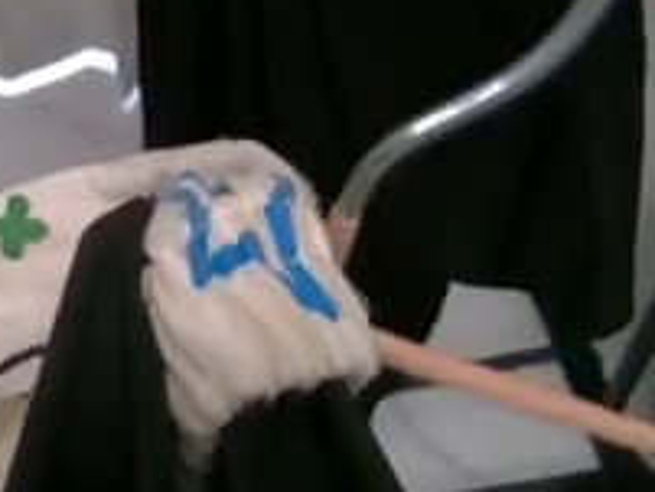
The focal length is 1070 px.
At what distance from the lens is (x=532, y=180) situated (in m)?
0.606

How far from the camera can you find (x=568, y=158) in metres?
0.584

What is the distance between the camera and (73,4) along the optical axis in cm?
155.4

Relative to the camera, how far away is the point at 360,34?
0.627m

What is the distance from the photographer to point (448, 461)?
1301 mm

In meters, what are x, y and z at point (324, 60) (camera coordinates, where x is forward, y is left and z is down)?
(0.657, 0.005, -0.112)

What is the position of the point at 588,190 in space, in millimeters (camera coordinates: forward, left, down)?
(587, -128, -28)

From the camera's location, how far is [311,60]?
658mm

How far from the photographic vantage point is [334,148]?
692 millimetres

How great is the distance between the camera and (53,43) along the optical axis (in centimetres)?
160.9

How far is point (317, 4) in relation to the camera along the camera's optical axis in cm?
63.6
